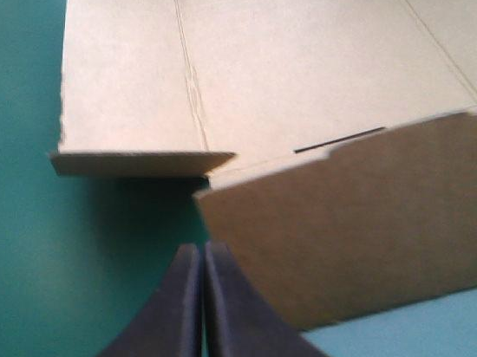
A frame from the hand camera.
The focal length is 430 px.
(1) Along the approach vector, what's the offset from the TCP to the box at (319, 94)?
Options: 14.8 in | 2.4 in | 8.1 in | 4.4 in
Solution: 8.1 in
(2) The box is the target. How far do I shift sideways and vertically to align?
Options: 3.5 in left and 0.3 in up | 3.5 in right and 0.3 in up
Solution: 3.5 in right and 0.3 in up
